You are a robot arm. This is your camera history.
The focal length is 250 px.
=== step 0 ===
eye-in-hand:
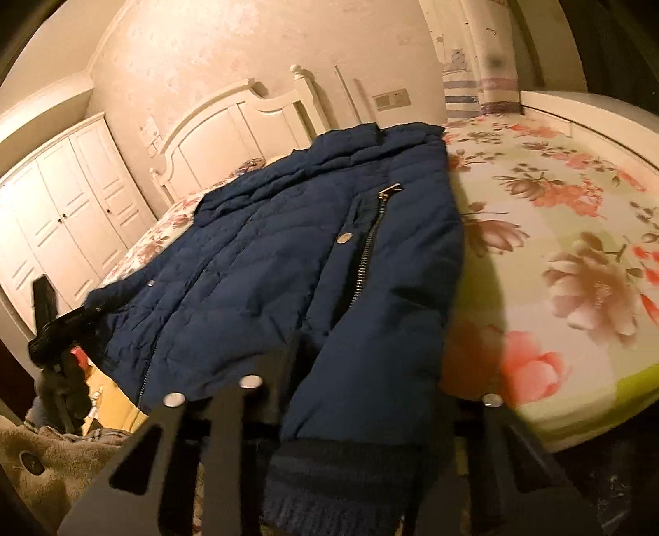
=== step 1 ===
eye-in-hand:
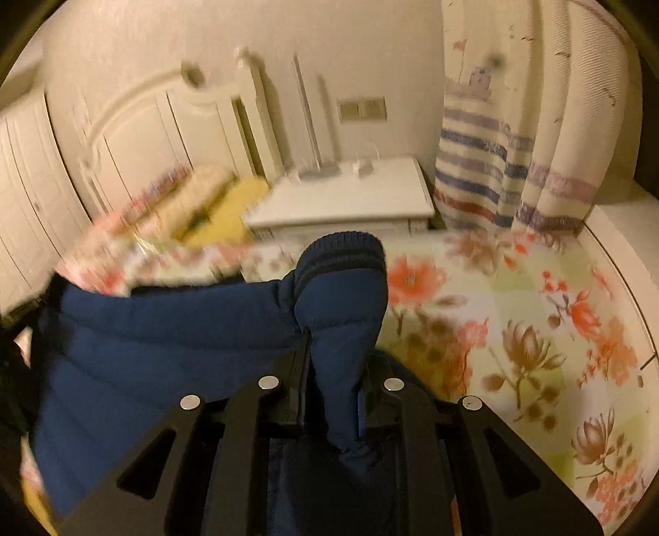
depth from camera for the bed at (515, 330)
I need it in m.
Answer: ~0.184m.
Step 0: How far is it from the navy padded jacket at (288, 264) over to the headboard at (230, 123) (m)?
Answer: ~1.511m.
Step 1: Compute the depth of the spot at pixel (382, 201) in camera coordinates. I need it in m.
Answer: ~0.670m.
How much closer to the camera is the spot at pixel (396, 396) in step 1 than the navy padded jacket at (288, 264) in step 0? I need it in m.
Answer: 0.127m.
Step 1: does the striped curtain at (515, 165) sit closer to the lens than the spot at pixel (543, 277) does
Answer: Nope.
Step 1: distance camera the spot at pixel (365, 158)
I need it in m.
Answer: ~0.926m.
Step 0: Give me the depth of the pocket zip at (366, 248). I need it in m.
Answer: ~0.185m.
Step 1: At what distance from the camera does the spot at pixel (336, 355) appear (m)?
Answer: ~0.092m.
